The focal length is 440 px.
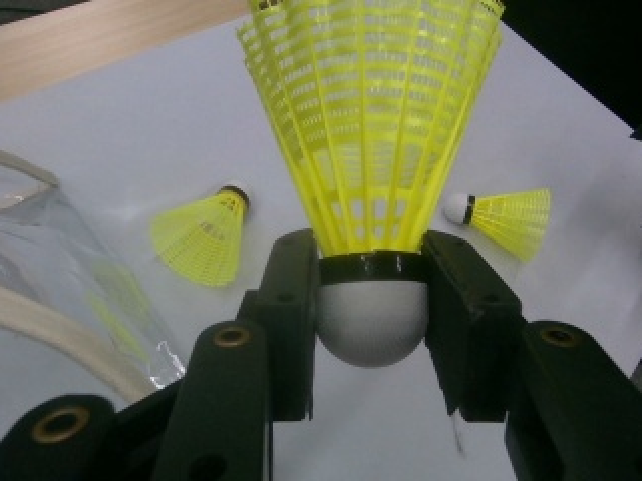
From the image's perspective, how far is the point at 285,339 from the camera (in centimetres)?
7.4

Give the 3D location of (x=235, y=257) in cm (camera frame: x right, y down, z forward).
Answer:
(-5.9, 1.2, 30.2)

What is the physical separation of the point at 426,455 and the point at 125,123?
342 mm

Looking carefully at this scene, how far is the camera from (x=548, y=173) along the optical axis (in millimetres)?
451

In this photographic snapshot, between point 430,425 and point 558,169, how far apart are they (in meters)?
0.311

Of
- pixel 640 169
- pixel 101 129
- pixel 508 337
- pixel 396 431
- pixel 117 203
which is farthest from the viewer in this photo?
pixel 640 169

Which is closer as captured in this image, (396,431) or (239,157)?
(396,431)

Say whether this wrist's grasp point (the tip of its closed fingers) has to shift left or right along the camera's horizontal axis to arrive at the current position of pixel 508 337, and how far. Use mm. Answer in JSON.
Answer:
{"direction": "right", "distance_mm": 20}

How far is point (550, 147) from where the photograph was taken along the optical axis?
46.9 centimetres

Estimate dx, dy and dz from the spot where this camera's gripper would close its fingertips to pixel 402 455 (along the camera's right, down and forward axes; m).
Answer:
(0.043, 0.139, 0.180)

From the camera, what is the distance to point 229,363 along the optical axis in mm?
64

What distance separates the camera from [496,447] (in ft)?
1.018

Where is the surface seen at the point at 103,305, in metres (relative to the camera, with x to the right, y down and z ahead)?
(-0.144, 0.043, 0.288)

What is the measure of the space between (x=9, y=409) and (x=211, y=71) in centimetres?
30.7

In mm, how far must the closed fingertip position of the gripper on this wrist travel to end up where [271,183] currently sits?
262

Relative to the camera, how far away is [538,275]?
389 mm

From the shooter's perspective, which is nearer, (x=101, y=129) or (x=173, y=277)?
(x=173, y=277)

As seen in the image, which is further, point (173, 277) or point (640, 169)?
point (640, 169)

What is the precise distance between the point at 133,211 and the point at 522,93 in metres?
0.440

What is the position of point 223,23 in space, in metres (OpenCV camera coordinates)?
(-0.105, -0.235, 0.467)

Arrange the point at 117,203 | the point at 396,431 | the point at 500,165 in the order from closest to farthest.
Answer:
the point at 396,431 < the point at 117,203 < the point at 500,165

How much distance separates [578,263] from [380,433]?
25.7 cm

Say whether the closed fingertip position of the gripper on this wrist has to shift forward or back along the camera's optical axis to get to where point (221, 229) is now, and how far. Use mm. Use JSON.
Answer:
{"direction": "forward", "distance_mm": 203}

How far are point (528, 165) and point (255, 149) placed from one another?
0.926 ft

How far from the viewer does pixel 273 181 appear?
0.365m

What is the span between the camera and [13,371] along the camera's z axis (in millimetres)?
260

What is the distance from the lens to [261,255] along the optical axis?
1.090ft
